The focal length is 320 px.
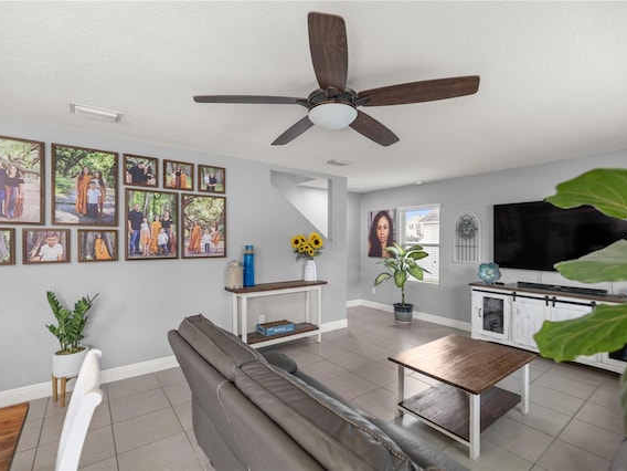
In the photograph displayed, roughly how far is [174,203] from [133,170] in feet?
1.69

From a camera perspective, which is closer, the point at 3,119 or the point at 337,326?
the point at 3,119

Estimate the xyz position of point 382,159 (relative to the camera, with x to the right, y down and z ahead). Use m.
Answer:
(0.86, -0.94, 3.99)

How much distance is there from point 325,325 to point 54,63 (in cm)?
414

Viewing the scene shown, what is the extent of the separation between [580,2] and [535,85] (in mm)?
737

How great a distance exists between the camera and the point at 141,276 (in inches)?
132

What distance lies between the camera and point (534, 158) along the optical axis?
3891 mm

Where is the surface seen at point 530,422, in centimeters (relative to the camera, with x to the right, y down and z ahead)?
(167, 144, 246)

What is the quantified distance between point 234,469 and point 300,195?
4.54m

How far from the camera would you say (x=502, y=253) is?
14.5ft

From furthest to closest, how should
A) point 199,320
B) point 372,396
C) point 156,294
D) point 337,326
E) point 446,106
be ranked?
point 337,326 > point 156,294 > point 372,396 > point 446,106 > point 199,320

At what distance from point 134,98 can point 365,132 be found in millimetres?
1695

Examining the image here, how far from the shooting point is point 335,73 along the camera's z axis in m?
1.60

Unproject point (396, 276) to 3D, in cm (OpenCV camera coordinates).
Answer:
(137, 68, 526)

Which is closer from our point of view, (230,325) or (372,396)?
(372,396)

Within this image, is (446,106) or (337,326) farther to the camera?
(337,326)

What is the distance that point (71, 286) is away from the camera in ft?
9.83

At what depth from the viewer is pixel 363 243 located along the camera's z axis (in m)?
6.76

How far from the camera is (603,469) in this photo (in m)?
1.96

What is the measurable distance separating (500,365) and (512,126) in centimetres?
201

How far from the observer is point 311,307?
15.1ft

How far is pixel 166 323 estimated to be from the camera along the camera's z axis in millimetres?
3464

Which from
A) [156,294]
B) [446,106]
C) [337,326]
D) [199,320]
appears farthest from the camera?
[337,326]
